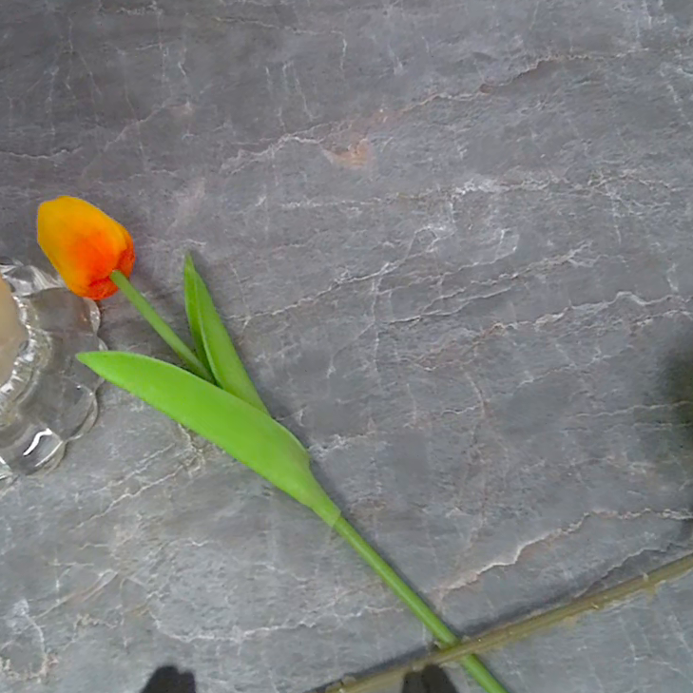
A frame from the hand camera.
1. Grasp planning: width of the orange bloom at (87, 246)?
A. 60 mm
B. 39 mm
B
